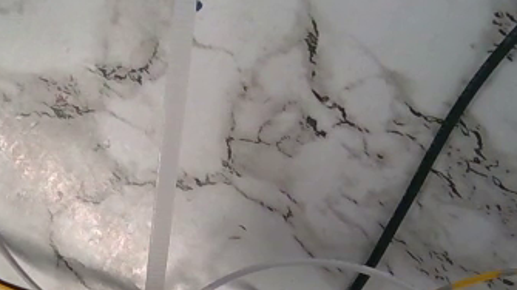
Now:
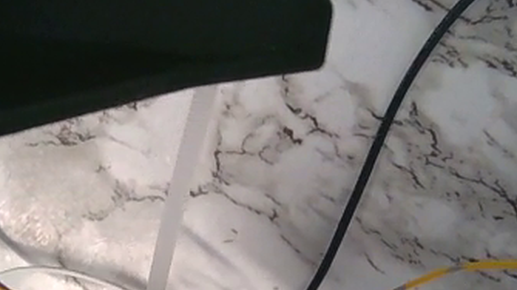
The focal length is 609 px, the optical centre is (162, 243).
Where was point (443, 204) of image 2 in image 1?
[481, 217]
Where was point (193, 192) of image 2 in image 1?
[200, 180]
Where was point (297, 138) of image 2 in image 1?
[321, 129]
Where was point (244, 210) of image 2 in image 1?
[255, 205]
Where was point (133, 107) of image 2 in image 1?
[137, 80]
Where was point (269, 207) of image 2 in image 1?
[283, 204]
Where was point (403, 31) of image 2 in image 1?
[458, 14]
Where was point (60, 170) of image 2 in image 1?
[54, 145]
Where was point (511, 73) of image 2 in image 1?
out of view
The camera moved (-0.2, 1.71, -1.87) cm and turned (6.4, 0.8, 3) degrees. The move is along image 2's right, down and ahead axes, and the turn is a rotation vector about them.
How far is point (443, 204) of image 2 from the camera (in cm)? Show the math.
In image 1: (481, 217)
Lens distortion: small
Without the rotation = (481, 217) rotated by (-6.4, -0.8, -3) degrees = (470, 269)
Parallax in y = 269 − 204 = 65 px
Pixels from centre = 269 − 243 = 26 px
Depth = (focal length × move down − pixels from centre × move ahead) / parallax = (609 × 1.71 − 26 × (-1.87)) / 65 = (1041.39 − (-48.62)) / 65 = 1090.01 / 65 = 16.8 cm
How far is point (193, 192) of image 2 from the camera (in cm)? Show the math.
In image 1: (200, 180)
Lens distortion: small
Without the rotation = (200, 180) rotated by (-6.4, -0.8, -3) degrees = (190, 247)
Parallax in y = 247 − 192 = 55 px
Pixels from centre = 247 − 243 = 4 px
Depth = (focal length × move down − pixels from centre × move ahead) / parallax = (609 × 1.71 − 4 × (-1.87)) / 55 = (1041.39 − (-7.48)) / 55 = 1048.87 / 55 = 19.1 cm
